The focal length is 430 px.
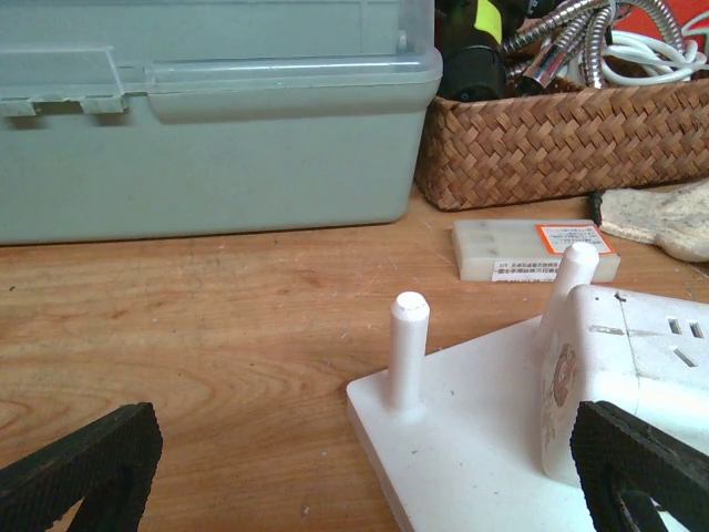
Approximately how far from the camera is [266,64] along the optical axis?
0.775 feet

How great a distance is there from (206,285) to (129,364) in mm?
68

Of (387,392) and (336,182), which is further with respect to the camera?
(336,182)

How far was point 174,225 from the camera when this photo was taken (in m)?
0.299

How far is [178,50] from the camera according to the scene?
0.234 m

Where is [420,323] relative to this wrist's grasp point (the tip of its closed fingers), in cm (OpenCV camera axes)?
(1.9, -1.6, 5.3)

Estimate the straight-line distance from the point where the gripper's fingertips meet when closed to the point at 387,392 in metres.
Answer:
0.090

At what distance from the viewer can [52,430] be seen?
0.635 ft

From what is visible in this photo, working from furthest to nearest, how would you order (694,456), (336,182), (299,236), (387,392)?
(299,236), (336,182), (387,392), (694,456)

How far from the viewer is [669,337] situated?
0.451ft

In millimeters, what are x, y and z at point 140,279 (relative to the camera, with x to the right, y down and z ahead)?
(-144, 5, 279)

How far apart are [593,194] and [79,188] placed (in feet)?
1.228

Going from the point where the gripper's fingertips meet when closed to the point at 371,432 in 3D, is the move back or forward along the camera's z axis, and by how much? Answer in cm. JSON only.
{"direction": "forward", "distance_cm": 8.0}

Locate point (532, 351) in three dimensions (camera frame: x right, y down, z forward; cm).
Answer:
(8.3, 3.9, 20.9)

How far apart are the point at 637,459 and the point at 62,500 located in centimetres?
9.4

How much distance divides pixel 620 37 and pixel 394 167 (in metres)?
0.252

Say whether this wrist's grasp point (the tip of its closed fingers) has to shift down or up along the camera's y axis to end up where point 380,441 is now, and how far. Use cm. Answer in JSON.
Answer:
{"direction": "down", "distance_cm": 3.4}

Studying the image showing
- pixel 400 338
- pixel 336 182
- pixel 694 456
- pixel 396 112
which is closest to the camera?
pixel 694 456

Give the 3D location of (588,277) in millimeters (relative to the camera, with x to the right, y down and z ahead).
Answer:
(93, 3, 175)

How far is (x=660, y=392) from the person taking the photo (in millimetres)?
122

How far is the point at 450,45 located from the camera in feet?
1.026

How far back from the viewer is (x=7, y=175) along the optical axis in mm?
261

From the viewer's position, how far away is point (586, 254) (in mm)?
172

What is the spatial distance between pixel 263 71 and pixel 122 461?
212 mm

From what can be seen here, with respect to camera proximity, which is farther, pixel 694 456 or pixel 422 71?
pixel 422 71

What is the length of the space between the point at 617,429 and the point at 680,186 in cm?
37.4

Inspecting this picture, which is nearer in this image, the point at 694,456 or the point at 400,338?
the point at 694,456
